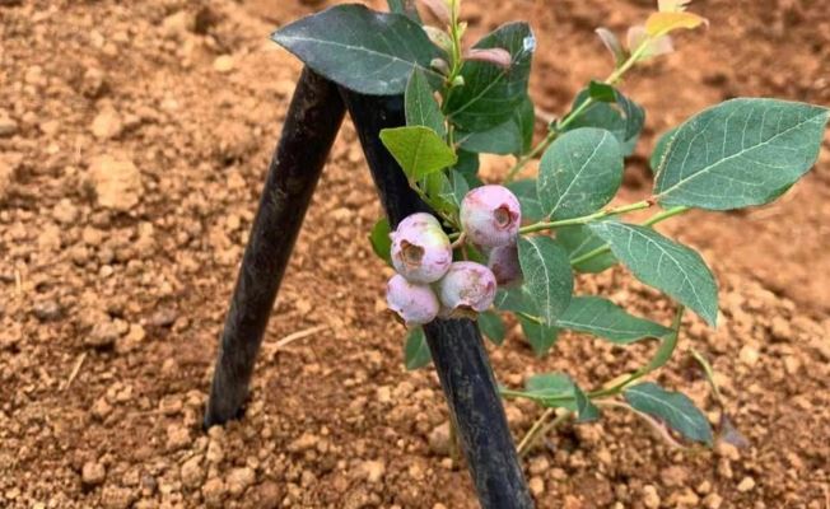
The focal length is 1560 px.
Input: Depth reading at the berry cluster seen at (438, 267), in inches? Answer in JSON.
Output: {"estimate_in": 12.4}
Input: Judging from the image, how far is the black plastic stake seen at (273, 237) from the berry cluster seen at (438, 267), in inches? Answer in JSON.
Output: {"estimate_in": 5.0}
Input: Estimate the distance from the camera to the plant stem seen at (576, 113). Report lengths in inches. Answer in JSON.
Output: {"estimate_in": 17.2}
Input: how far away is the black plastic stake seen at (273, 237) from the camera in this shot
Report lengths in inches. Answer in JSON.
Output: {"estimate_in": 17.1}
